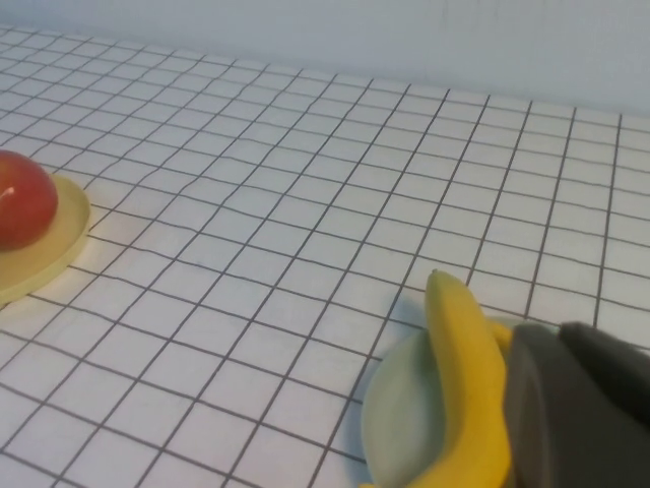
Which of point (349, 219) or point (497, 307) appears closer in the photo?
point (497, 307)

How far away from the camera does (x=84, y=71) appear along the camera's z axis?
35.31 inches

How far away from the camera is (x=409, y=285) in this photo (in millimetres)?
528

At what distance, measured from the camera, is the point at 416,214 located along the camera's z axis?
61.1 cm

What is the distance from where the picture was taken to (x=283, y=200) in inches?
25.24

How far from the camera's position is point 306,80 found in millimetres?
875

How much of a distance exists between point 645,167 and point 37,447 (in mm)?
627

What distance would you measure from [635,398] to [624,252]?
0.514 m

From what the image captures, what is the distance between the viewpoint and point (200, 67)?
91.2cm

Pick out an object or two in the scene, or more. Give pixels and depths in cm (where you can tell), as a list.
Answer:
- blue-green plate (401, 417): 40.9 cm
- apple (20, 198): 49.3 cm
- banana (467, 377)

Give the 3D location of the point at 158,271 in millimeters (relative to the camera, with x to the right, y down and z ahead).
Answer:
(-148, 13, 557)

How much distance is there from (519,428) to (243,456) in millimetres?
350

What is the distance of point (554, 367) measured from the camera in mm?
97

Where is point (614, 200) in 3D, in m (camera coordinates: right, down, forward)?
(0.288, -0.056, 0.613)

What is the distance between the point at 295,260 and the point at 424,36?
0.336 m

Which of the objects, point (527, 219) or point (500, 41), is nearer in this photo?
point (527, 219)

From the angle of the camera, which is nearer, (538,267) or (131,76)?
(538,267)

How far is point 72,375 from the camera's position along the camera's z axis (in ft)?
1.544
